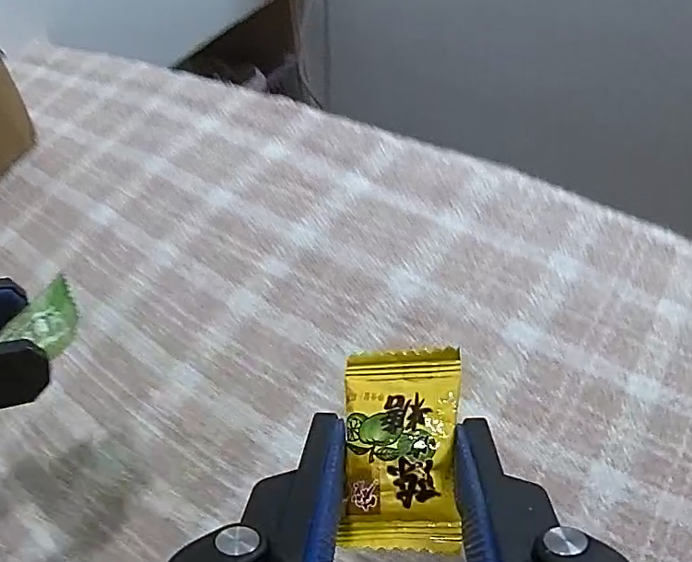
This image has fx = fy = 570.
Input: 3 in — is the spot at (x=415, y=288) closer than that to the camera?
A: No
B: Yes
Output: A
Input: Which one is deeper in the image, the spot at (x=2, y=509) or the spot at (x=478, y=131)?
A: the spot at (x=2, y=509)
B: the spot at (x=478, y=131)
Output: B
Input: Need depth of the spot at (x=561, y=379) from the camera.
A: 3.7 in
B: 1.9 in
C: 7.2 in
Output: C
